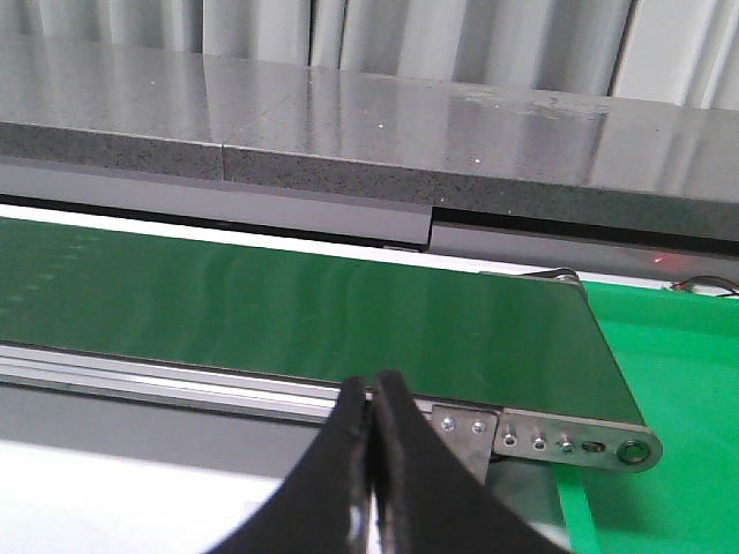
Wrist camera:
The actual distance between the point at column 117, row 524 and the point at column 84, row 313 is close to 11.8 cm.
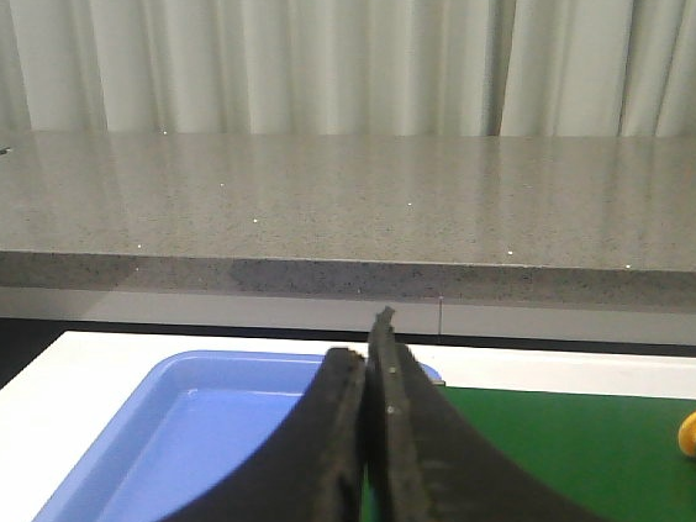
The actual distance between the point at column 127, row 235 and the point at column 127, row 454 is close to 28.9 cm.
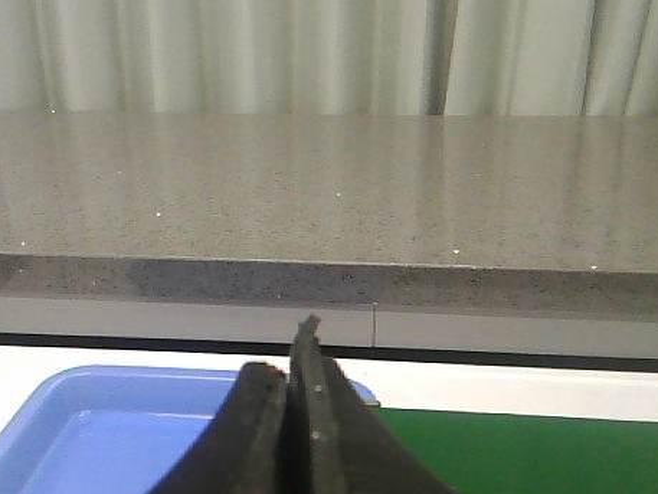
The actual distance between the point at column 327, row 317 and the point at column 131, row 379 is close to 17.8 cm.
